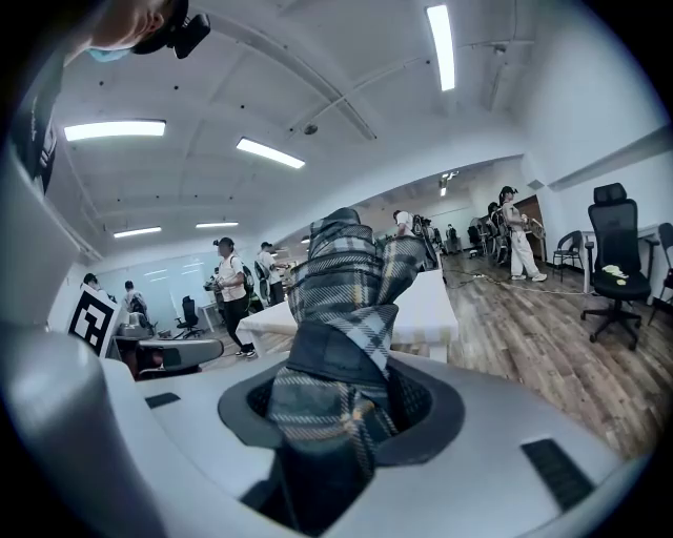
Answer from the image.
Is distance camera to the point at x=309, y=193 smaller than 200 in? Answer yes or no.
Yes
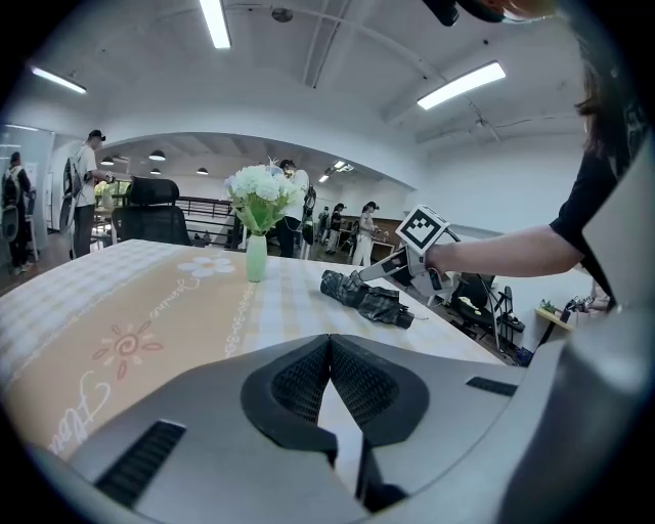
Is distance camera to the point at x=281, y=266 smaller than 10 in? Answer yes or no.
No
